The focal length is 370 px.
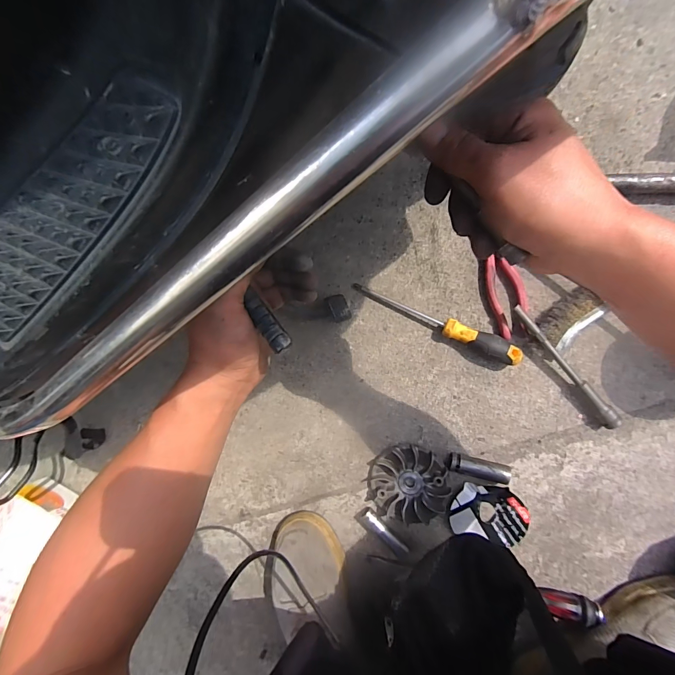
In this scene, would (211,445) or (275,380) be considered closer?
(211,445)

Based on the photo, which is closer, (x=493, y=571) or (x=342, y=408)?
(x=493, y=571)

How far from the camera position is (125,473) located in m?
0.262

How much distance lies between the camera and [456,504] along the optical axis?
503 millimetres

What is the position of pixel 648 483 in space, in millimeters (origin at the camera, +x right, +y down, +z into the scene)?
(401, 188, 481)

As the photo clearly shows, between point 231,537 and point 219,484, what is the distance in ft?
0.268

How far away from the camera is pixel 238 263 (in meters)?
0.131

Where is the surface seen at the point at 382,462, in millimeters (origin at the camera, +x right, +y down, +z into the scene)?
(64, 176, 525)

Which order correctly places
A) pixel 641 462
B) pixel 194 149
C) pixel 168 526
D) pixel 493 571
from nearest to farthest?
pixel 194 149
pixel 168 526
pixel 493 571
pixel 641 462

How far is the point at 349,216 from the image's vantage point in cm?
54.9

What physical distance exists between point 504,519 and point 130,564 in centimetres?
45.2

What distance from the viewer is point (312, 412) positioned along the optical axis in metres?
0.556

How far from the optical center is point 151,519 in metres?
0.263

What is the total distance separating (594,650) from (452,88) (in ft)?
2.000

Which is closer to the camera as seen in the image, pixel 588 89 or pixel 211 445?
pixel 211 445

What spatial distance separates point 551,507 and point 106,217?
58.8cm

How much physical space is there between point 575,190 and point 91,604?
383 mm

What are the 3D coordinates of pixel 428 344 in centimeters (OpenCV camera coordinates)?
(13.0, 1.0, 53.3)

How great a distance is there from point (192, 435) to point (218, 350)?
71mm

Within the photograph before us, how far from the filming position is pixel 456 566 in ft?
1.235

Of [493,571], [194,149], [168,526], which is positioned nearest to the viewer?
[194,149]

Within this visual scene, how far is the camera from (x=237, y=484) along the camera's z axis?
22.34 inches

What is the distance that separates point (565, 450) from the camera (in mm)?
500
